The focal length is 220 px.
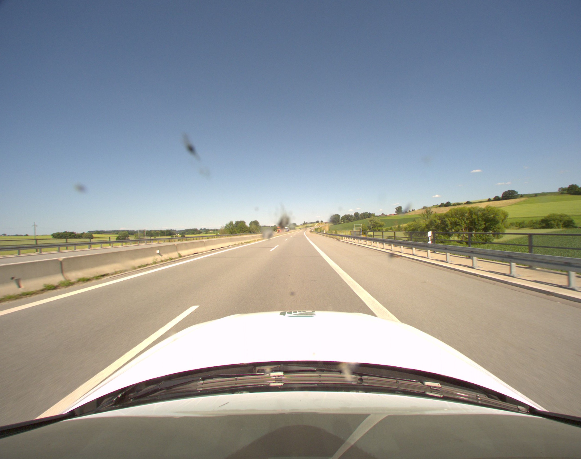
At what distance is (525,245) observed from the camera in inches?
277

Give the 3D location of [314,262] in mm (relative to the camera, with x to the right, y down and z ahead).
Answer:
(959, 1600, 10394)

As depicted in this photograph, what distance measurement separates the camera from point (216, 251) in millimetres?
17059

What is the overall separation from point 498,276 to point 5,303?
40.7 feet

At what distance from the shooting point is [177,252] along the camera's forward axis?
41.0 ft

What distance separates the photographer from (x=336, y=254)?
13.6 m

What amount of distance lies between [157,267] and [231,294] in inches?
247

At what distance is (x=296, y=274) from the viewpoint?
7575mm

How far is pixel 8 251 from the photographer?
51.7 feet

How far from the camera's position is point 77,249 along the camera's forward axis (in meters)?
21.9

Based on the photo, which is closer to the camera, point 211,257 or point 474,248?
point 474,248

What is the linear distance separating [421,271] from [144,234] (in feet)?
118

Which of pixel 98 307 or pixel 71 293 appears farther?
pixel 71 293

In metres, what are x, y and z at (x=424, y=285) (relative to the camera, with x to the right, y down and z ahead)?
(3.47, 1.50, 5.81)

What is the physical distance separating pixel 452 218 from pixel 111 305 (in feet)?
312

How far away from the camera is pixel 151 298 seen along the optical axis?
16.4 feet

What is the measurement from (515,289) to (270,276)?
6.48 m

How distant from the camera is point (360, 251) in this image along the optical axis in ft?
48.7

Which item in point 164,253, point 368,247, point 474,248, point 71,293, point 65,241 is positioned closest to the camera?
point 71,293

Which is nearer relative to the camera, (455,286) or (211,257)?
(455,286)

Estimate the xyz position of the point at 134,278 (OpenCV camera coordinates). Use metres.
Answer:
(-5.45, 1.67, 7.39)

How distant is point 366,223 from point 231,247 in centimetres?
2909

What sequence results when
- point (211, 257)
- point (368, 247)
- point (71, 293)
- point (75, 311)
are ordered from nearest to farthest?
1. point (75, 311)
2. point (71, 293)
3. point (211, 257)
4. point (368, 247)
